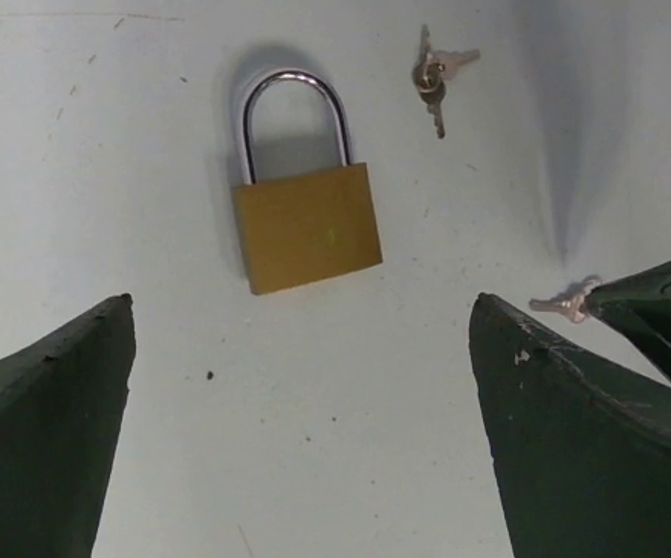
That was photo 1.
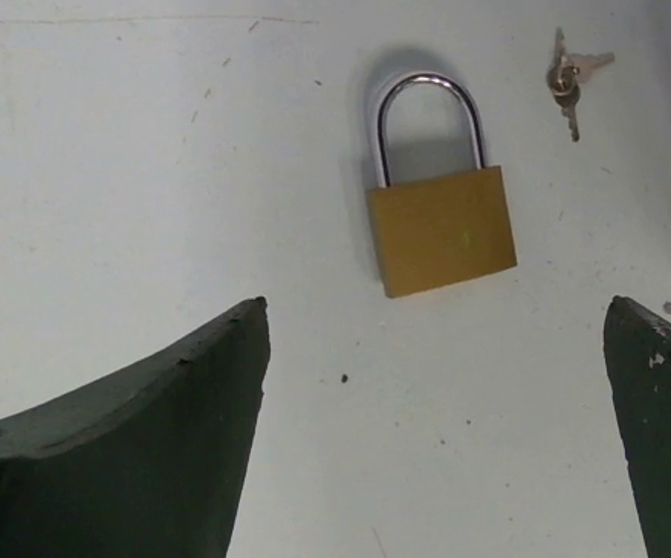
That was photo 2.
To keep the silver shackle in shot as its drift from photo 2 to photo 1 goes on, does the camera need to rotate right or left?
left
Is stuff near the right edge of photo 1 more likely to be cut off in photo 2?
yes
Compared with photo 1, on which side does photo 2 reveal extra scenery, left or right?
left
